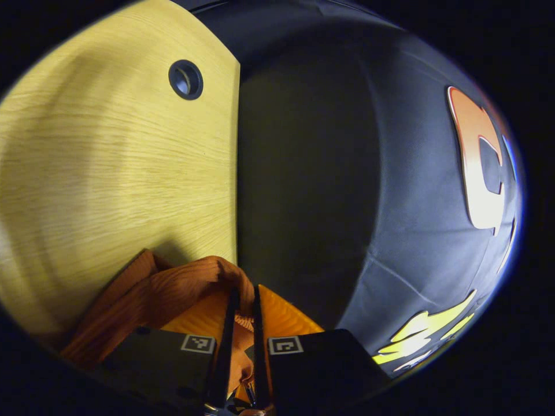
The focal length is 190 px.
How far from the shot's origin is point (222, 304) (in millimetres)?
100

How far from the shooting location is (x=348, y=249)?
7.19 inches

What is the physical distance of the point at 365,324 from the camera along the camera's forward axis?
0.618 feet

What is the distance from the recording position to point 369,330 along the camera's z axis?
7.53 inches

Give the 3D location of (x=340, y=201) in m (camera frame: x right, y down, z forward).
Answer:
(0.066, -0.007, 0.185)

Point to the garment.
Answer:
(159,289)

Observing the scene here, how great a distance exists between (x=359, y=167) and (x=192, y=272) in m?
0.18

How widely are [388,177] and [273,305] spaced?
0.17 meters

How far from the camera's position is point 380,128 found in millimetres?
157

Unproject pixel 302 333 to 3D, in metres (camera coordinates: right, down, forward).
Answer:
(0.016, 0.072, 0.074)

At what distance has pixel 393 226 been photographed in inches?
6.66

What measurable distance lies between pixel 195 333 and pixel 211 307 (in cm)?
2.9

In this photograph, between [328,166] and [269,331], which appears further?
[328,166]

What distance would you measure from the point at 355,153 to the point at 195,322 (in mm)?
203

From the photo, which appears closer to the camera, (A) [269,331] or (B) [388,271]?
(A) [269,331]

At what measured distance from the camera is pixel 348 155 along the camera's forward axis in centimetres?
17.3

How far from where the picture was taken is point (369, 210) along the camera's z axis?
0.17 metres

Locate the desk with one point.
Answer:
(113, 173)
